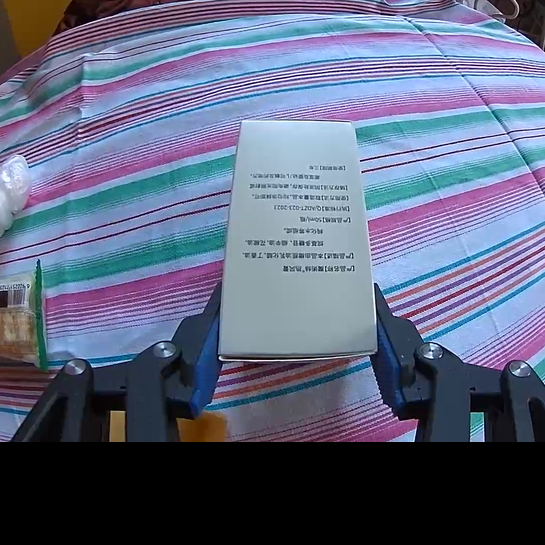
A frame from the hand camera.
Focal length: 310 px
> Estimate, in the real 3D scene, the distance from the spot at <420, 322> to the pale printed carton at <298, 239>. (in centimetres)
8.3
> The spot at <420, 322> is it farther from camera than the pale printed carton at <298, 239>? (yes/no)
yes
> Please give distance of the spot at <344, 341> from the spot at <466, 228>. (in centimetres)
11.5
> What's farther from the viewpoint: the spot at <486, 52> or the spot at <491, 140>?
spot at <486, 52>
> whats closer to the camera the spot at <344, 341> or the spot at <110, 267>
spot at <344, 341>
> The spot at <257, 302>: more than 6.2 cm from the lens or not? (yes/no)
yes
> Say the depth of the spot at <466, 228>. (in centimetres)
15.6
